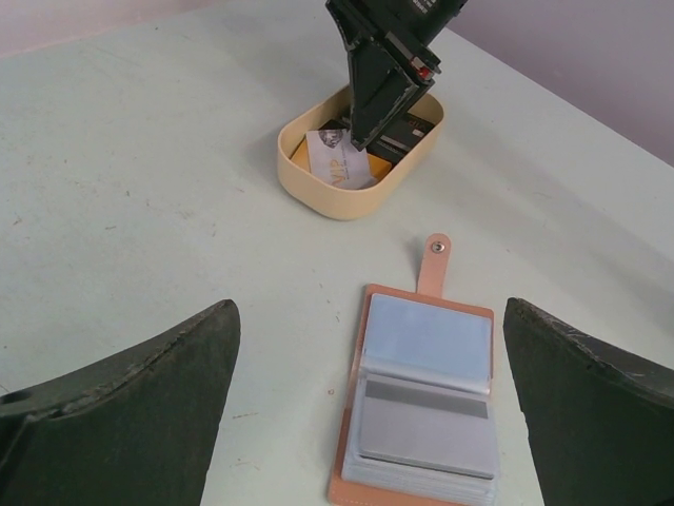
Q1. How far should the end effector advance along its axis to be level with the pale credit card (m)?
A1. 0.250 m

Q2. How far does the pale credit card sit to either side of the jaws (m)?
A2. left 0.032 m

